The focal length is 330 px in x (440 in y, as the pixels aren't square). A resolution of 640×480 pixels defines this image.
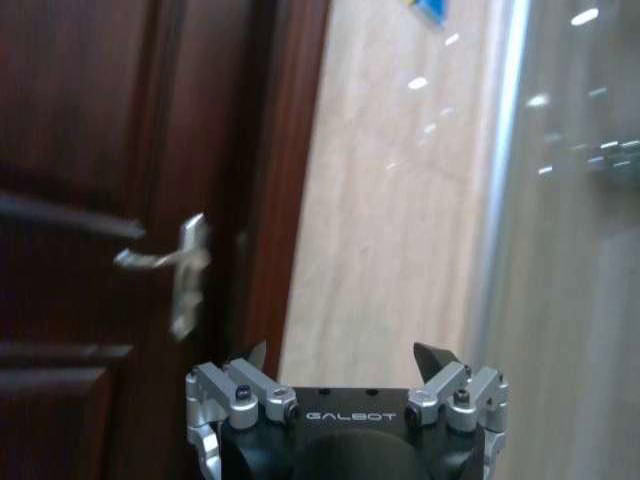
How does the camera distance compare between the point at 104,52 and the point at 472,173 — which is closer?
the point at 104,52

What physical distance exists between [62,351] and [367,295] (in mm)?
460

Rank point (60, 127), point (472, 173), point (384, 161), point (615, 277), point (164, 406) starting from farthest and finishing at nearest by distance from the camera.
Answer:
point (615, 277) > point (472, 173) > point (384, 161) > point (164, 406) > point (60, 127)

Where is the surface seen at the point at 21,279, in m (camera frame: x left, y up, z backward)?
(0.385, -0.036, -0.402)

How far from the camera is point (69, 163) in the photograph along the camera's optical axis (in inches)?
16.59

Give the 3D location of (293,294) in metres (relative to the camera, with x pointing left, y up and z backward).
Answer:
(0.053, -0.062, -0.511)

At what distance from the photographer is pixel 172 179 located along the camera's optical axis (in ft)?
1.60

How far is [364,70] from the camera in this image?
563 mm

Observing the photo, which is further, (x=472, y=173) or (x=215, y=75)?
(x=472, y=173)

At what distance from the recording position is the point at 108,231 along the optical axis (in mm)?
444

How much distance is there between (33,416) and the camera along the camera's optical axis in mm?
414

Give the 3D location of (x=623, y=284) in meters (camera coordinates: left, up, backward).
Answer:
(-1.063, -0.116, -1.168)

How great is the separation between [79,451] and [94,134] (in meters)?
0.33

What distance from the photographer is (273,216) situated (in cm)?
46.7

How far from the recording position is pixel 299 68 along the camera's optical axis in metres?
0.48

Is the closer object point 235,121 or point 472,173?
point 235,121

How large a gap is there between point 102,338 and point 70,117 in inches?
8.88

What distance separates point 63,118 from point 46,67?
0.154 ft

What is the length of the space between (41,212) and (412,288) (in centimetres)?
60.1

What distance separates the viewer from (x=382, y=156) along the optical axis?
59.7cm

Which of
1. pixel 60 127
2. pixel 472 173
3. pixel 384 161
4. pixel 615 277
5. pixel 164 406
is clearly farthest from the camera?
pixel 615 277

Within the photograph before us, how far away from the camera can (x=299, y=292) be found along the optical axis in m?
0.52

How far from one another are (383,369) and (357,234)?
21.0 cm
